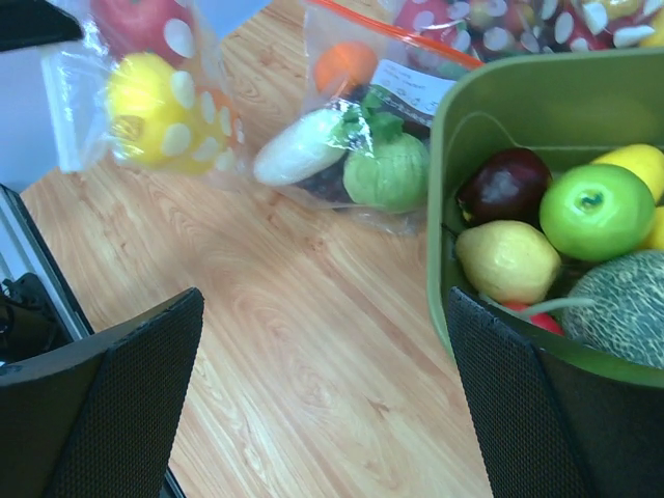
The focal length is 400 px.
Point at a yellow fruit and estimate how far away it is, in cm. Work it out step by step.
Location: (150, 95)
Edge pixels: (151, 54), (151, 168)
Size in the image = 168 − 54 = 114 px
Physical size ≈ 8.4 cm
Distance from the camera = focal length × physical size ÷ size in the image = 400 × 8.4 ÷ 114 = 29.5 cm
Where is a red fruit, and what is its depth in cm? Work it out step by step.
Location: (158, 26)
Edge pixels: (101, 33), (193, 33)
Size in the image = 193 − 101 = 92 px
Physical size ≈ 7.2 cm
Distance from the camera = focal length × physical size ÷ size in the image = 400 × 7.2 ÷ 92 = 31.3 cm
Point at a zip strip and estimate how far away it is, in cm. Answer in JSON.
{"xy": [388, 30], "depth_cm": 43.9}
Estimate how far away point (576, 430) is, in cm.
7.4
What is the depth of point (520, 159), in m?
0.371
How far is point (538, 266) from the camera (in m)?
0.333
